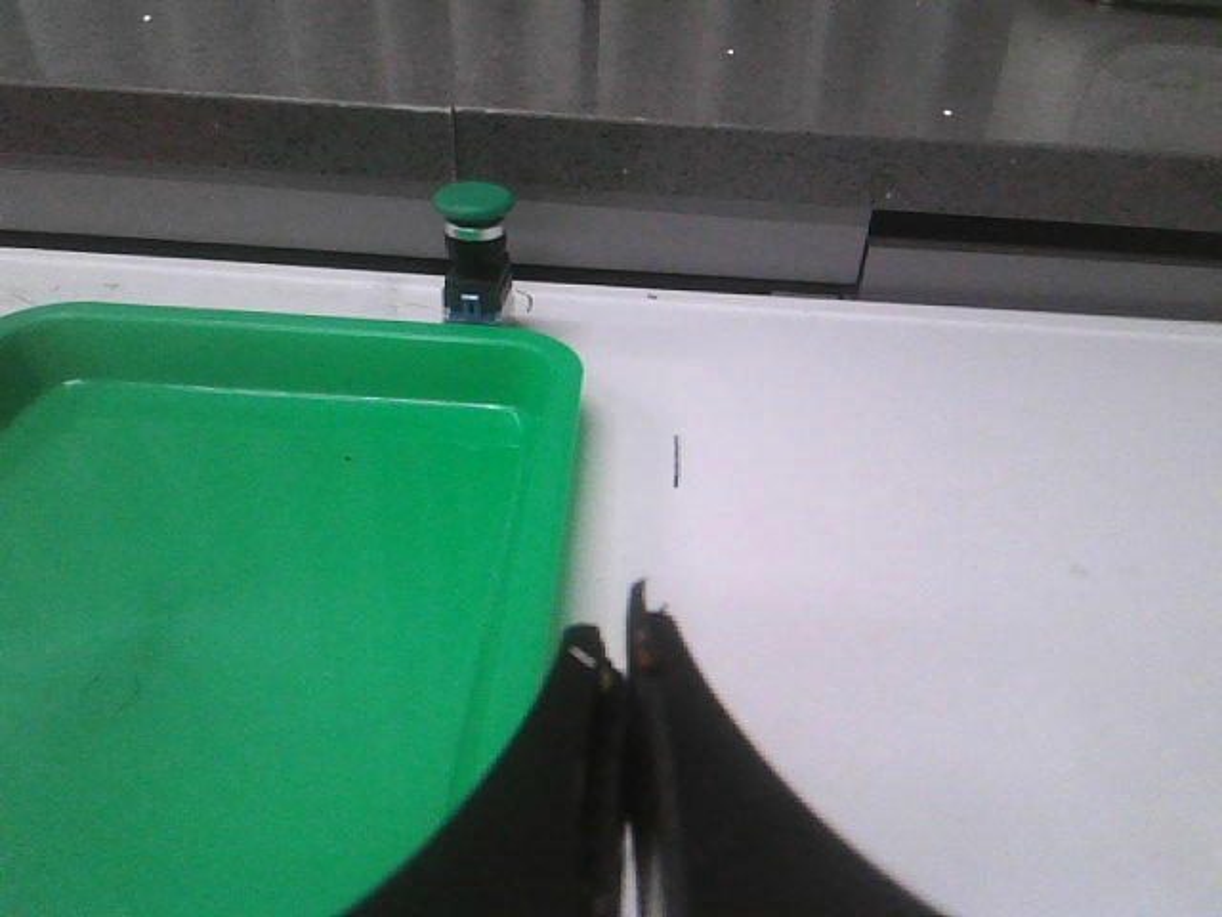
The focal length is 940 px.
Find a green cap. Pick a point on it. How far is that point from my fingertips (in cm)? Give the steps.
Where the fingertips would meet: at (629, 694), depth ≈ 11.7 cm
Green cap: at (464, 201), depth ≈ 43.4 cm
Forward = object depth − fingertip depth = 43.4 − 11.7 = 31.7 cm
Right of the fingertips ≈ -6.8 cm
Down from the fingertips ≈ -14.0 cm
Distance = √(forward² + right² + down²) = √(31.7² + (-6.8)² + (-14.0)²) = 35.3 cm
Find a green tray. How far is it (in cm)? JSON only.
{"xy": [281, 526], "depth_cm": 35.1}
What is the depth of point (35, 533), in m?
0.341
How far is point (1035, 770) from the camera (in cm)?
28.0
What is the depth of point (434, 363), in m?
0.419
